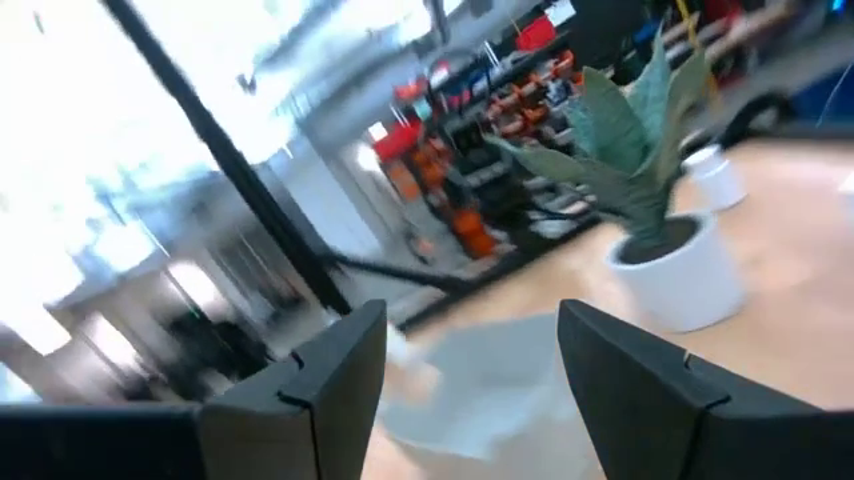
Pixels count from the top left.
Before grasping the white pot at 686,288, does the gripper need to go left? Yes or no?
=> No.
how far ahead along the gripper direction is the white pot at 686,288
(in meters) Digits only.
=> 0.235
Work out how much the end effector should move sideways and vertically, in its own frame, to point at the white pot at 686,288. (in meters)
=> right 0.211; down 0.111
